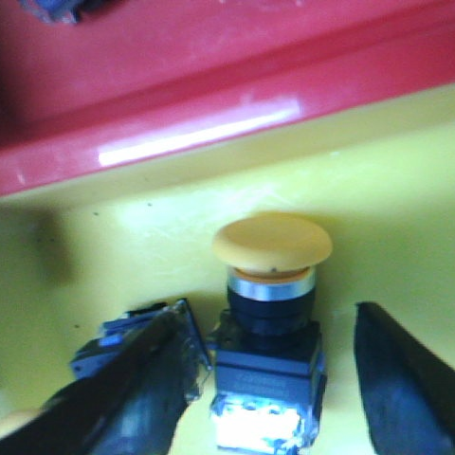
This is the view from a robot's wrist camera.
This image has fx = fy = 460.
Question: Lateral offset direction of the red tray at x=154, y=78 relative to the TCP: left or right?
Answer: left

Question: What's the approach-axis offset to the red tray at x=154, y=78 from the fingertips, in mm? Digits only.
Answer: 76

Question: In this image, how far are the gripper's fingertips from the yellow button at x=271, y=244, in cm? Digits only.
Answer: 4

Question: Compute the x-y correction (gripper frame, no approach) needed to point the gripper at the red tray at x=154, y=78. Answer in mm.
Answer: 41 left, 59 up

